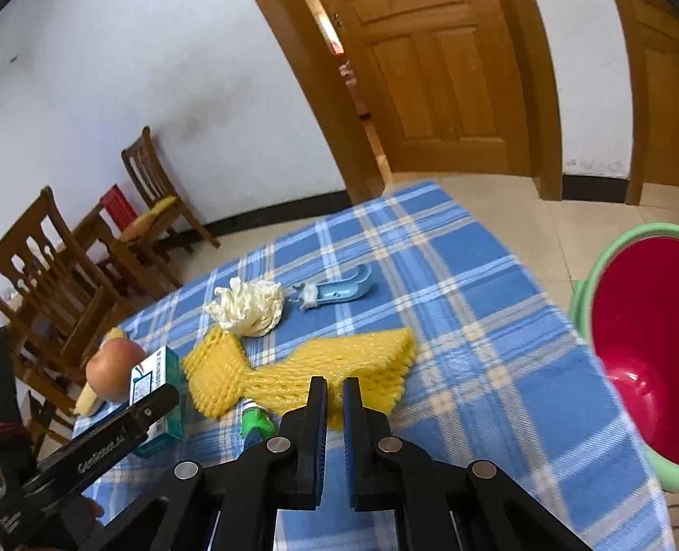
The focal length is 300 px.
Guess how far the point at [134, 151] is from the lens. 142.6 cm
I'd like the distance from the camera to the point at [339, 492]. 13.4 cm
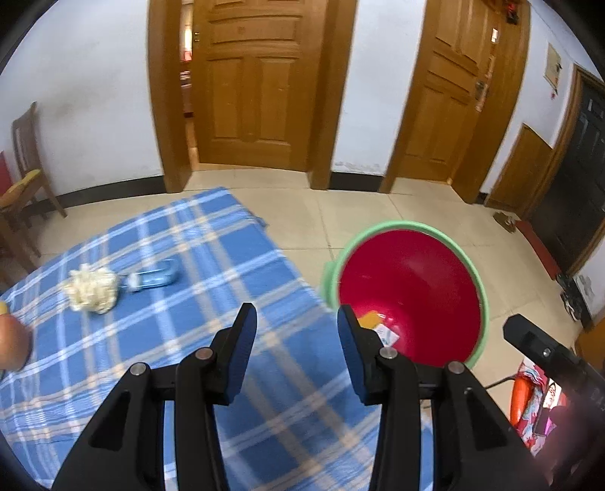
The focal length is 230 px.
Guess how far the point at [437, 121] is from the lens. 128.3 cm
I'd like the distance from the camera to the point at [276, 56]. 94.5 cm
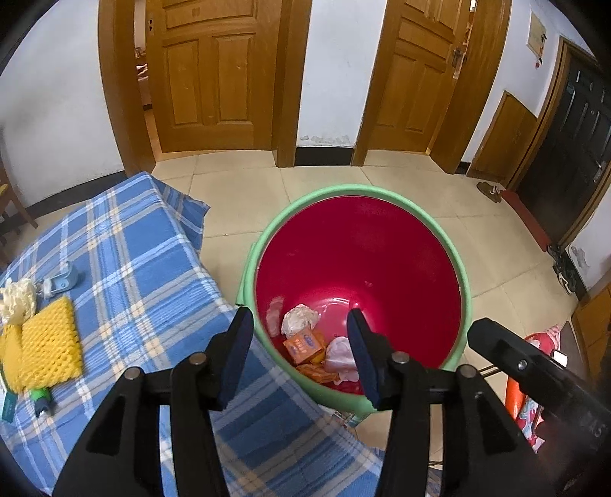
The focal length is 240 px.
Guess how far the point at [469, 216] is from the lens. 124.7 cm
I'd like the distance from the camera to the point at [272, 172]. 124.6 cm
